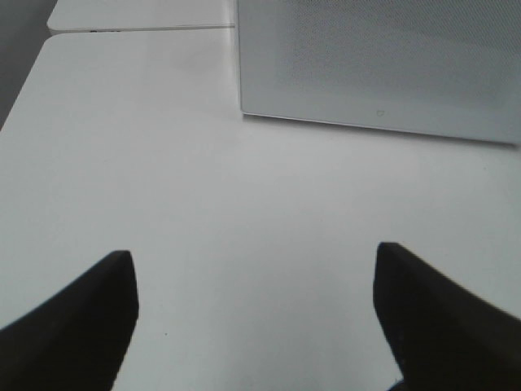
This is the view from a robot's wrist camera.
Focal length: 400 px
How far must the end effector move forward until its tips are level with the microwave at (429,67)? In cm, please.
33.3 centimetres.
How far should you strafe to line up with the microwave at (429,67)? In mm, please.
Right 183 millimetres.
